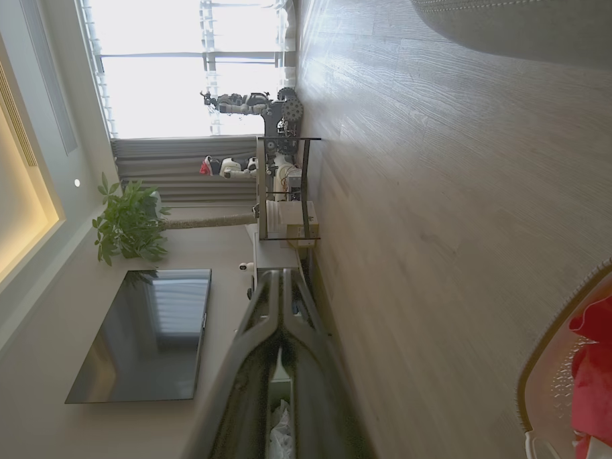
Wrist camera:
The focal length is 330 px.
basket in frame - yes
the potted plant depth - 332 cm
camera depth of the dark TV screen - 225 cm
